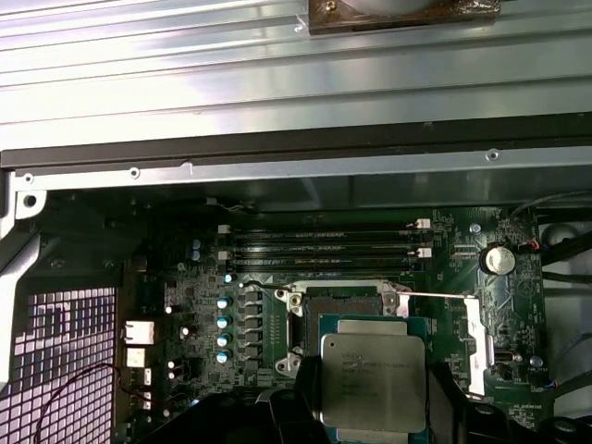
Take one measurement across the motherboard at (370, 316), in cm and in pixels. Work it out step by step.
True size ≈ 29.5 cm
Edges: (146, 314), (544, 318)
Apparent size = √((544 - 146)² + (318 - 314)²) = 398 px
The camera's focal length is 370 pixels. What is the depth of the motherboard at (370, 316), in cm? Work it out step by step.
Distance = focal length × true size / apparent size = 370 × 29.5 / 398 = 27.4 cm
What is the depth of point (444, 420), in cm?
11.3
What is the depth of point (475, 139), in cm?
12.8
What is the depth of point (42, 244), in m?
0.17
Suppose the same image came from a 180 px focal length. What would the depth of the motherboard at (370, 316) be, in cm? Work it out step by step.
Distance = focal length × true size / apparent size = 180 × 29.5 / 398 = 13.3 cm
